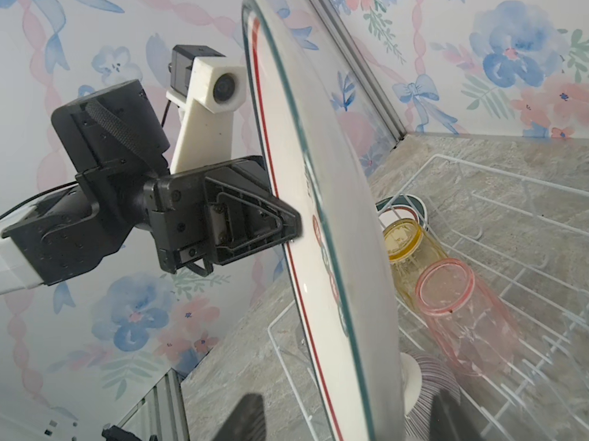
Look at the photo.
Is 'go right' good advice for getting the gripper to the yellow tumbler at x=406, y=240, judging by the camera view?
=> Yes.
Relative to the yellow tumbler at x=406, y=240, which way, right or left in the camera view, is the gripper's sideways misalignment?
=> Left.
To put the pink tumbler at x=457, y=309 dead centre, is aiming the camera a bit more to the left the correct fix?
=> No.
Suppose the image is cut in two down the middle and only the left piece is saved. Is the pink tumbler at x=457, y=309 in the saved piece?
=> No.
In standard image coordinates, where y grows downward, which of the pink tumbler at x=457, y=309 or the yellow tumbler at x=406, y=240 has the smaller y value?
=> The yellow tumbler.
